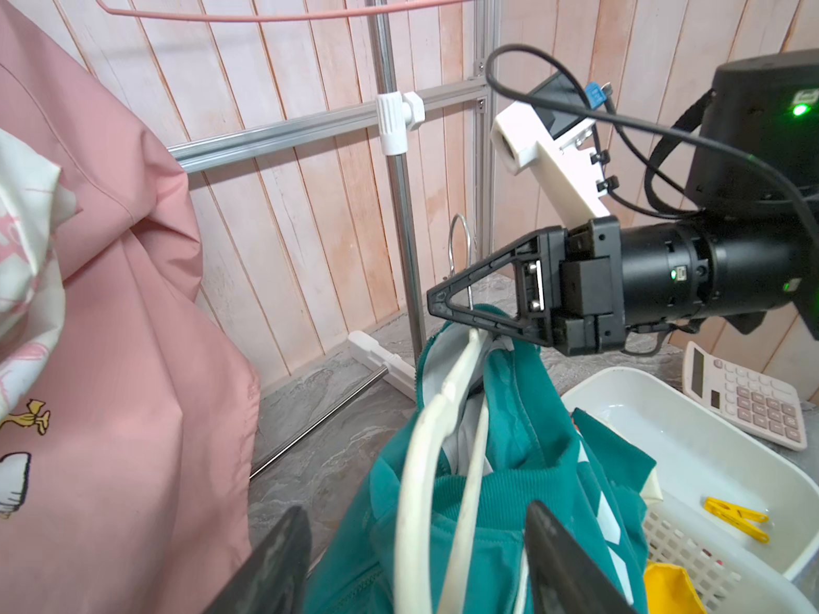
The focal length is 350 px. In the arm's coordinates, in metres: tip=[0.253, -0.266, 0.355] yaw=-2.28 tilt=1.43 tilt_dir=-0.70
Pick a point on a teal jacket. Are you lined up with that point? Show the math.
Teal jacket: pixel (535, 439)
Going straight down, the gripper lands at: (422, 543)
Gap right in the picture ≈ 0.071 m
Gap up in the picture ≈ 0.108 m
Picture right, in the arm's axes = (cos(yaw), sin(yaw)) = (cos(-2.28), sin(-2.28)) = (-0.651, -0.759)
Picture up, in the arm's axes = (-sin(yaw), cos(yaw)) = (0.759, -0.651)
Move = gap right × picture right + gap up × picture up = 0.071 × (-0.651, -0.759) + 0.108 × (0.759, -0.651) = (0.036, -0.124) m
New position = tip + move = (0.253, -0.266) + (0.036, -0.124) = (0.289, -0.390) m
Length of the move = √(0.036² + (-0.124)²) = 0.129 m
Lined up (within 0.02 m)? 0.129 ≥ 0.02, so no
